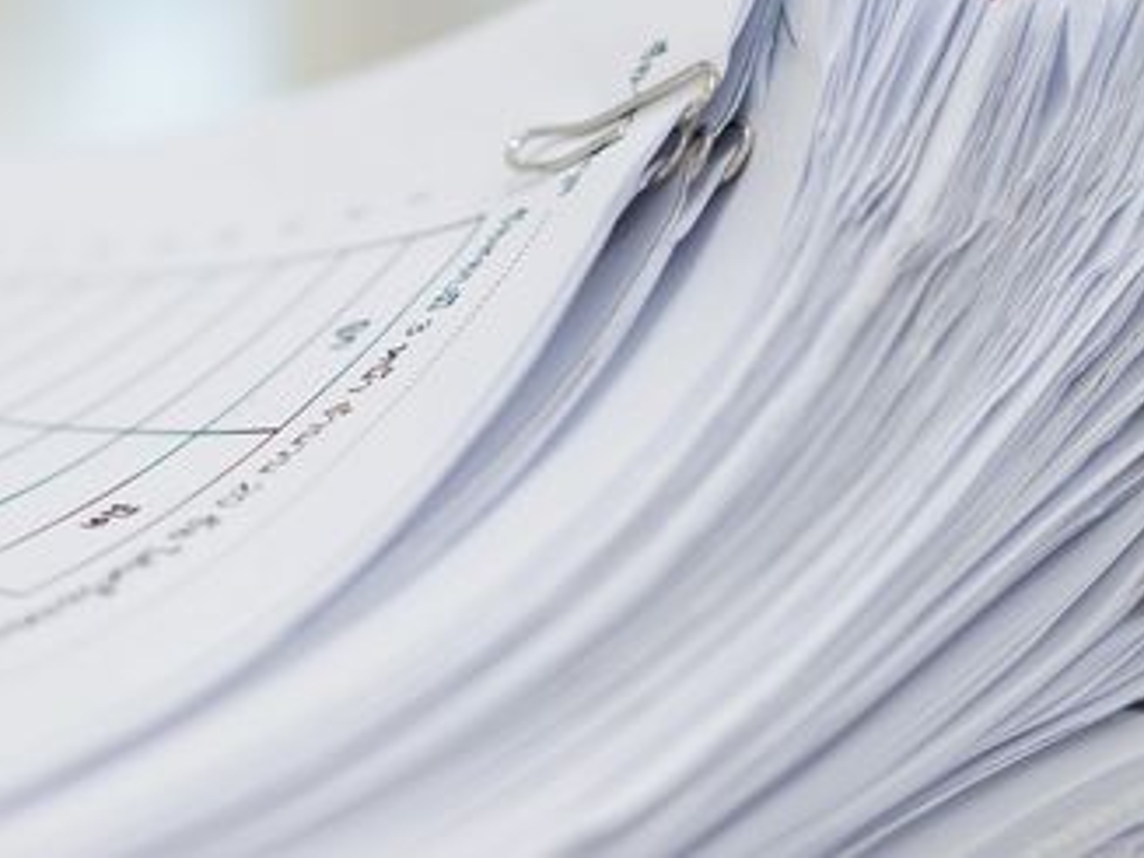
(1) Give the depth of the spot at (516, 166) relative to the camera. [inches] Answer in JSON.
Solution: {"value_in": 18.8}
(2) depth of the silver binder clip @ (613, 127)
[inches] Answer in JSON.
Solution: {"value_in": 18.4}
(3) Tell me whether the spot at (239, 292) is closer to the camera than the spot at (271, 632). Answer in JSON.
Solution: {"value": false}
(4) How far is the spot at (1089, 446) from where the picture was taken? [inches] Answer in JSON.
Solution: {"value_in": 17.6}
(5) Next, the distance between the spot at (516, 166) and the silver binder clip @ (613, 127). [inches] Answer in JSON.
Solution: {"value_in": 0.6}
